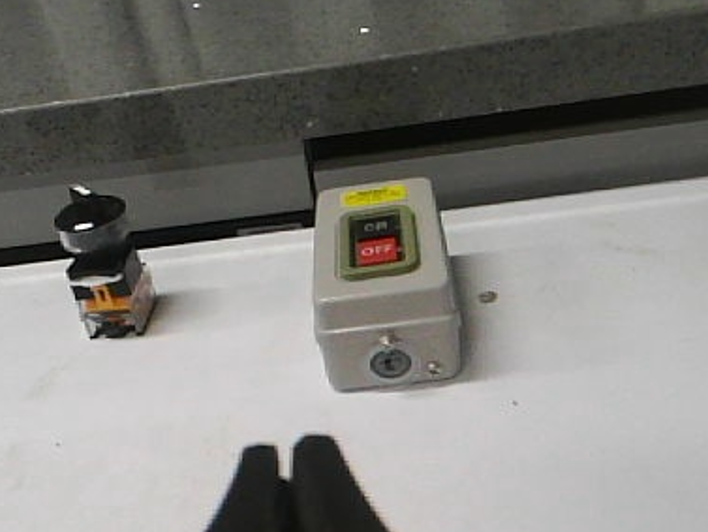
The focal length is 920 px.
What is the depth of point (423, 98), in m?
0.475
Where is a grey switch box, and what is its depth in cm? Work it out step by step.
Pixel: (387, 316)
Edge pixels: (314, 294), (452, 276)
Span in pixels = √((452 - 314)² + (294 - 276)²) = 139 px
True span ≈ 5.6 cm
Depth = focal length × true span / span in pixels = 920 × 5.6 / 139 = 37.1 cm
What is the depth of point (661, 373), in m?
0.372
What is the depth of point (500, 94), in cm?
47.1
